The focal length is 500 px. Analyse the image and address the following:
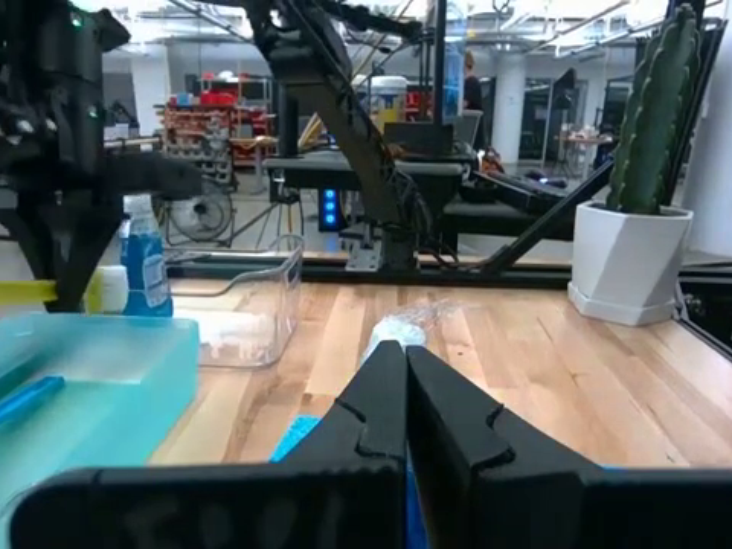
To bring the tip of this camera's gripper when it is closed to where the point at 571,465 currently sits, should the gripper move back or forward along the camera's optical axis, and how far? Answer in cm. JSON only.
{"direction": "back", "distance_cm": 5.2}

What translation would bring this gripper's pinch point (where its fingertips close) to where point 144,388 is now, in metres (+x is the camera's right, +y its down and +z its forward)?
(-0.182, 0.069, 0.271)

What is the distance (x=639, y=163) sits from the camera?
0.686m

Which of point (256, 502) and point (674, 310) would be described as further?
point (674, 310)

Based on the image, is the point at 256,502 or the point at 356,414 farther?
the point at 356,414

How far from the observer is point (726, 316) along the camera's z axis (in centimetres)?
104.7

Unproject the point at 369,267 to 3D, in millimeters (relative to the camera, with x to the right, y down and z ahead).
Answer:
(6, -12, 866)

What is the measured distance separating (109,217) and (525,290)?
2.018 feet

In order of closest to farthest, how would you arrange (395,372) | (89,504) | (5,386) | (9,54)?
(89,504) → (395,372) → (9,54) → (5,386)

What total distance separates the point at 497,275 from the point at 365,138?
0.353 metres

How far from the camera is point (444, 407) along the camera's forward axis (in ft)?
0.247

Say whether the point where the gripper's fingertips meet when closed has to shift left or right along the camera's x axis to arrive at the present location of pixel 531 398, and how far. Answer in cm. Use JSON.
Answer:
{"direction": "right", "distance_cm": 15.6}

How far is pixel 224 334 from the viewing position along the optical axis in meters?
0.539

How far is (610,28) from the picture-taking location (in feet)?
12.773

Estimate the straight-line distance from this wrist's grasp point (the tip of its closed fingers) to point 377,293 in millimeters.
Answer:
644

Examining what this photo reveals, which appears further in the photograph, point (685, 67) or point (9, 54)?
point (685, 67)

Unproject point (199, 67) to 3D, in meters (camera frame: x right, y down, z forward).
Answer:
(-1.466, -1.813, 4.314)

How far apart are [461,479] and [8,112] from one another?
13.85 inches

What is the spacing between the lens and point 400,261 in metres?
0.849

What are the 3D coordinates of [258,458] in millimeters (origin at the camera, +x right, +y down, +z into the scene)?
(-87, 149, 399)

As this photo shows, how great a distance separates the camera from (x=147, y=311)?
527mm

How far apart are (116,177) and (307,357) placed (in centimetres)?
29.1

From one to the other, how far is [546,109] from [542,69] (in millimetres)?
403

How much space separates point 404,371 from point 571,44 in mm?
4632

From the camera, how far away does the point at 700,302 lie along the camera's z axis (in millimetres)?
1039

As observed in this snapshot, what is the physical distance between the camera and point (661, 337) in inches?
24.64

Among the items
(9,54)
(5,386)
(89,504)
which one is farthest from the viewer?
(5,386)
